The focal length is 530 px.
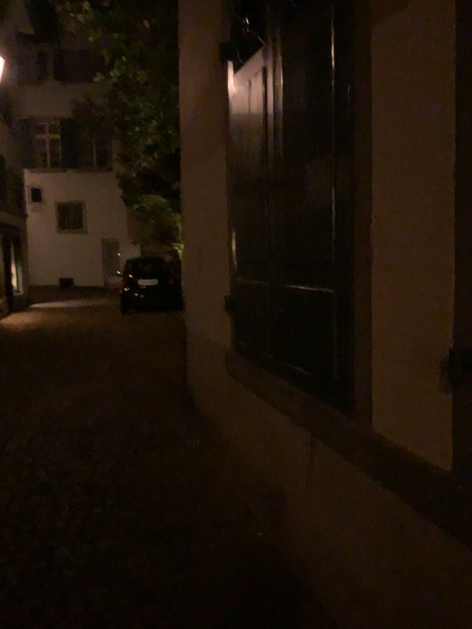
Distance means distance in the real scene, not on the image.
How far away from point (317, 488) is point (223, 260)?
185 centimetres

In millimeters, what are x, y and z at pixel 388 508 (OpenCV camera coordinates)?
(503, 659, 1726)

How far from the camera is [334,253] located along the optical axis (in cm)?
201

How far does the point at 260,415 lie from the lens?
9.42 feet

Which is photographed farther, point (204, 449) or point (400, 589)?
point (204, 449)

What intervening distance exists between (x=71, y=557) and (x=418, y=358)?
2.06 m

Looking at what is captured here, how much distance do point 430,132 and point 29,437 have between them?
157 inches

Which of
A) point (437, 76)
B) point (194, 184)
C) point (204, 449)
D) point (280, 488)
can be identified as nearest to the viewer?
point (437, 76)

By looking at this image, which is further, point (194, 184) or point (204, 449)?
point (204, 449)

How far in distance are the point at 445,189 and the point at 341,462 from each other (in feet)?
3.63

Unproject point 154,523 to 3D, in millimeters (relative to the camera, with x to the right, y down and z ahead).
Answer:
(-446, 1202, 2934)

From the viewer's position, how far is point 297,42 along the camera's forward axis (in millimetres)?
2166

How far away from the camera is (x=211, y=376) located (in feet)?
12.5

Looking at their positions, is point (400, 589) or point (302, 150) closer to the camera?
point (400, 589)

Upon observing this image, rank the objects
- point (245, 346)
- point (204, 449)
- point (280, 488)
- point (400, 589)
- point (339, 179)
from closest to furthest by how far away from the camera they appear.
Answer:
point (400, 589) < point (339, 179) < point (280, 488) < point (245, 346) < point (204, 449)

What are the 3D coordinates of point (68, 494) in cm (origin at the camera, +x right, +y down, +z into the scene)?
(-105, 118, 333)

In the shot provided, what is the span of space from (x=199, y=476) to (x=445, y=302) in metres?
2.48

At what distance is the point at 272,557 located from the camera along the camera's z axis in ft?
8.39

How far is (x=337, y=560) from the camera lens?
81.9 inches

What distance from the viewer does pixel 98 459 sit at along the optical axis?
386 centimetres

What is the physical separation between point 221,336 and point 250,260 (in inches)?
35.1

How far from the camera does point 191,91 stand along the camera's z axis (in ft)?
11.7

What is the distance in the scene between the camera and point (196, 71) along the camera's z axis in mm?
3514
